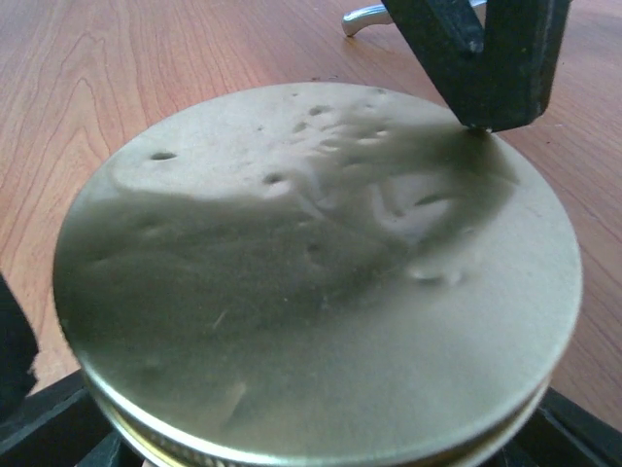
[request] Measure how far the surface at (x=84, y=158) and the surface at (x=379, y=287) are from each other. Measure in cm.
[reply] 19.0 cm
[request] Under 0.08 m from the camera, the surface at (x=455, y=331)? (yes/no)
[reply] yes
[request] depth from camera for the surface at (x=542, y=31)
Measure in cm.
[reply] 5.9 cm
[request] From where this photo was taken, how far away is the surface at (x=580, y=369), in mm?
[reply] 109 mm
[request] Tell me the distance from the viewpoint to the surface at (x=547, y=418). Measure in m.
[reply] 0.062 m
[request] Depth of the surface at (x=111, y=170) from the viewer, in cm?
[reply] 6.8 cm
